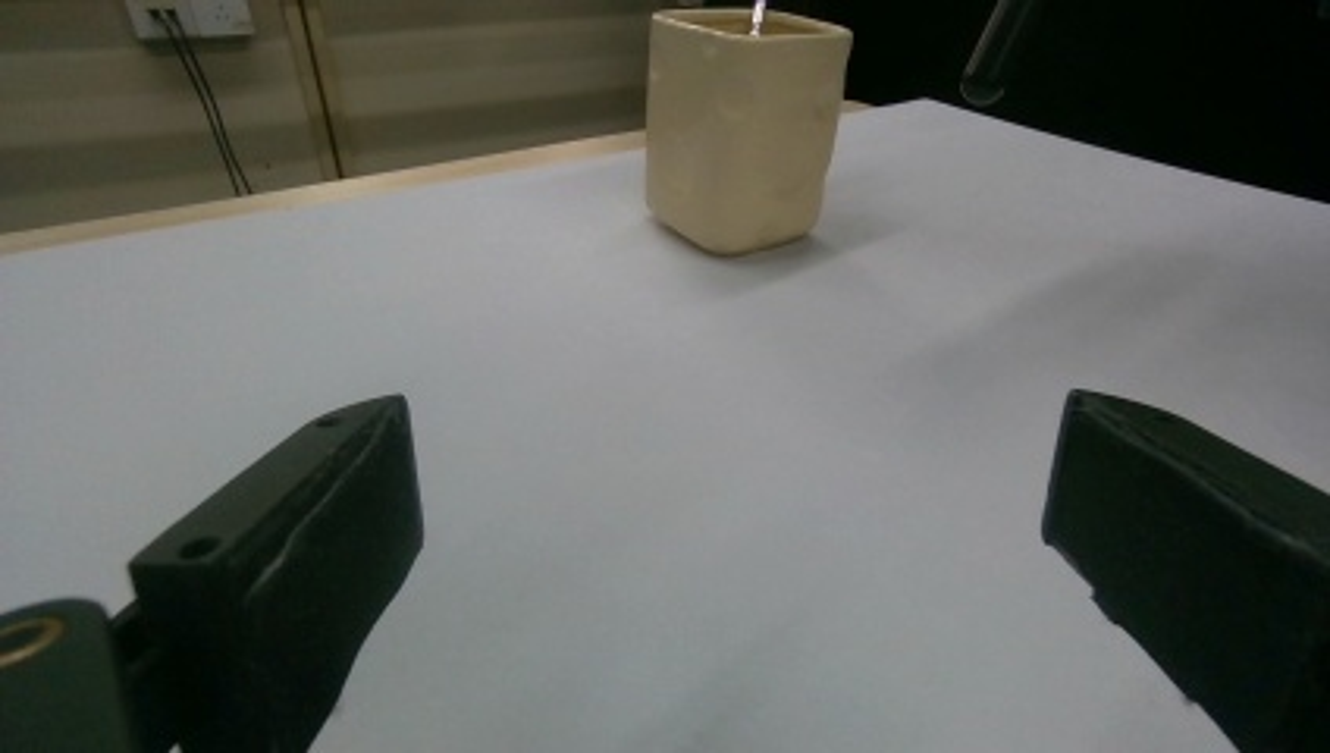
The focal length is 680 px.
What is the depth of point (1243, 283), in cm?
37.3
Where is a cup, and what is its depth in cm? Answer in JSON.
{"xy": [744, 130], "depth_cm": 31.8}
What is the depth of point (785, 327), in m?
0.311
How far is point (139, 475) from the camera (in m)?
0.217
